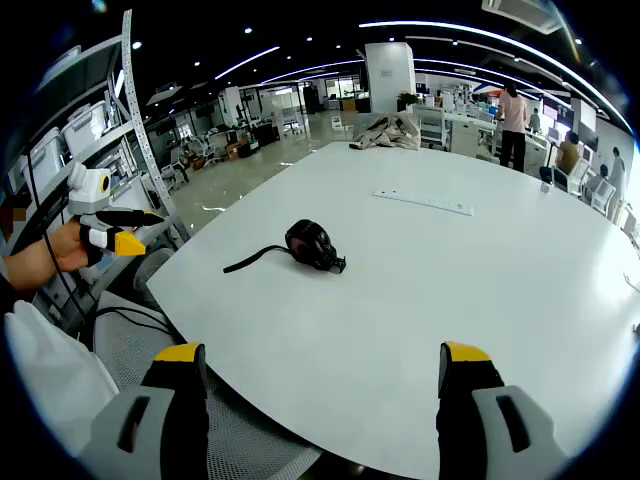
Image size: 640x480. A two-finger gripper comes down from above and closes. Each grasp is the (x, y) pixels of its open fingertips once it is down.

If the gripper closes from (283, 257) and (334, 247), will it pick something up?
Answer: No

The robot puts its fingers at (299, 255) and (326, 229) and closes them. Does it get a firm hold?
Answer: Yes

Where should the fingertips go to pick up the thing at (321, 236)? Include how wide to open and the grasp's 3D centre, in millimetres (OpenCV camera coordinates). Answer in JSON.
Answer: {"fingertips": [[283, 244], [330, 234]], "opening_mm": 90, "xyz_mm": [-31, -15, 393]}

